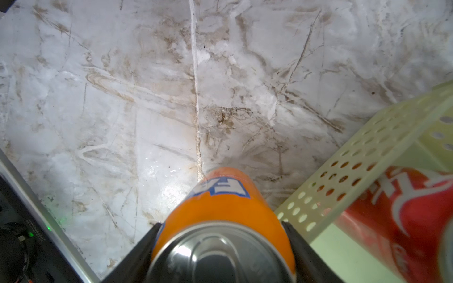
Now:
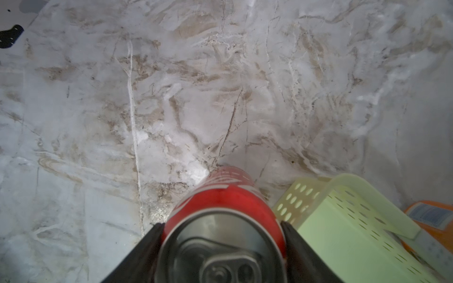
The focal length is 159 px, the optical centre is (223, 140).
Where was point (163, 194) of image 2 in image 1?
[223, 120]
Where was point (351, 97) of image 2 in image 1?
[447, 25]
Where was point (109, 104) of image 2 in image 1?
[167, 19]
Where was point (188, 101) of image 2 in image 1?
[257, 20]
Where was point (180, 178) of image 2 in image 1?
[244, 103]
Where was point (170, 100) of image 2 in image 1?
[237, 18]
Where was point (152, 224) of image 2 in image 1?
[210, 150]
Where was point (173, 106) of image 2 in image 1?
[240, 25]
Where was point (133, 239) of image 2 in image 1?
[188, 165]
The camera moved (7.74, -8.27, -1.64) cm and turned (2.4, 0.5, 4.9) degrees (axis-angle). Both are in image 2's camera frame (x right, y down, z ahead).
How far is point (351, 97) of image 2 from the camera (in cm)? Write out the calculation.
Same point in image 1: (447, 25)
Lens distortion: small, but non-square pixels can throw off triangulation
Depth by eye ≈ 20.3 cm
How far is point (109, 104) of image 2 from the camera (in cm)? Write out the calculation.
Same point in image 1: (167, 19)
Lens distortion: small, but non-square pixels can throw off triangulation
Depth by eye ≈ 22.8 cm
